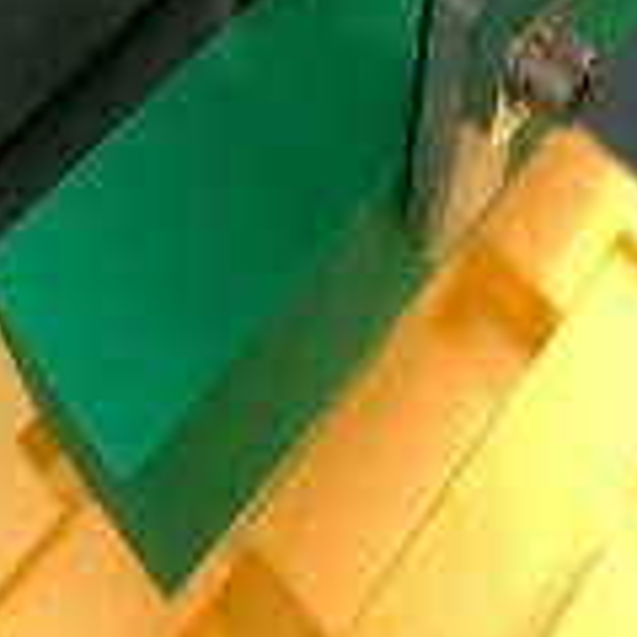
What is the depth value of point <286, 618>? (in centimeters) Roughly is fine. ~25 cm
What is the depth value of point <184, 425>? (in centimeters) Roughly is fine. ~11 cm
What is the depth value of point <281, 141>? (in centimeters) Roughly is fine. ~13 cm
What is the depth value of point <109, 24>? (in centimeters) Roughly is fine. ~35 cm
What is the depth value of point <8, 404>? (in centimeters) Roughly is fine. ~24 cm
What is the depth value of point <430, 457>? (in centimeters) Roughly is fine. ~24 cm
